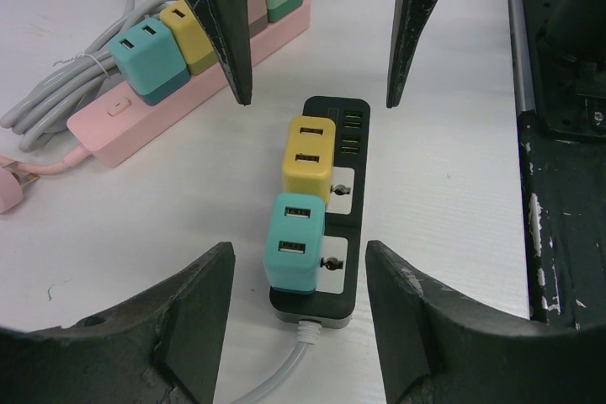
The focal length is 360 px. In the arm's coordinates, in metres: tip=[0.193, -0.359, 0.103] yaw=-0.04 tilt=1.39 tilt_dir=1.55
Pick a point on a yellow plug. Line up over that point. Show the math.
Yellow plug: at (307, 167)
Going straight down, the gripper lands at: (303, 262)
Error right in the picture ~ 0.002 m
Error up in the picture ~ 0.050 m
Picture right, in the arm's axes = (cos(yaw), sin(yaw)) = (cos(-0.04), sin(-0.04)) = (0.999, -0.040)
Picture up, in the arm's axes = (-sin(yaw), cos(yaw)) = (0.040, 0.999)
Move = error right * picture right + error up * picture up = 0.002 * (0.999, -0.040) + 0.050 * (0.040, 0.999) = (0.004, 0.050) m
Goal = tip + move = (0.193, -0.359) + (0.004, 0.050) = (0.197, -0.309) m
Distance to move = sqrt(0.004**2 + 0.050**2) = 0.050 m
Lined up before the move (within 0.02 m)? 0.050 >= 0.02, so no
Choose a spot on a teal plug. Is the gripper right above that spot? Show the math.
Teal plug: at (292, 248)
Going straight down, the gripper lands at: (303, 262)
Error right in the picture ~ -0.005 m
Error up in the picture ~ 0.008 m
Picture right, in the arm's axes = (cos(yaw), sin(yaw)) = (cos(-0.04), sin(-0.04)) = (0.999, -0.040)
Picture up, in the arm's axes = (-sin(yaw), cos(yaw)) = (0.040, 0.999)
Move = error right * picture right + error up * picture up = -0.005 * (0.999, -0.040) + 0.008 * (0.040, 0.999) = (-0.005, 0.008) m
Goal = tip + move = (0.193, -0.359) + (-0.005, 0.008) = (0.188, -0.351) m
Distance to move = sqrt((-0.005)**2 + 0.008**2) = 0.009 m
Lined up (within 0.02 m)? 0.009 < 0.02, so yes
